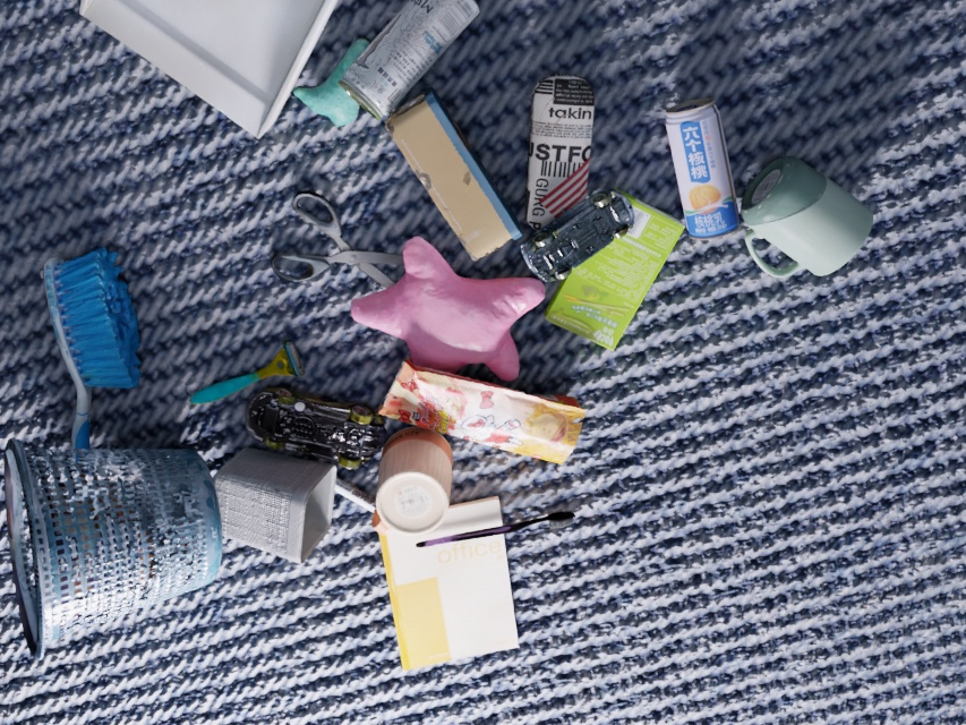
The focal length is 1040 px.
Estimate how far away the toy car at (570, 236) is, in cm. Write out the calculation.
Edges: (530, 269), (625, 198)
Actual span ≈ 12.1 cm
Apparent span = √((625 - 530)² + (269 - 198)²) = 119 px
Distance from the camera = focal length × actual span / apparent span = 1040 × 12.1 / 119 = 105.7 cm
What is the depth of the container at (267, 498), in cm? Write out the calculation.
Edges: (214, 485), (335, 485)
Actual span ≈ 13.5 cm
Apparent span = 335 - 214 = 121 px
Distance from the camera = focal length × actual span / apparent span = 1040 × 13.5 / 121 = 116.0 cm
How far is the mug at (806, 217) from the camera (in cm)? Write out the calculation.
Edges: (741, 217), (873, 217)
Actual span ≈ 13.3 cm
Apparent span = 873 - 741 = 132 px
Distance from the camera = focal length × actual span / apparent span = 1040 × 13.3 / 132 = 104.8 cm
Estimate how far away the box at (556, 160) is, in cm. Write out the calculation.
Edges: (556, 75), (547, 223)
Actual span ≈ 15.0 cm
Apparent span = √((556 - 547)² + (223 - 75)²) = 148 px
Distance from the camera = focal length × actual span / apparent span = 1040 × 15.0 / 148 = 105.4 cm
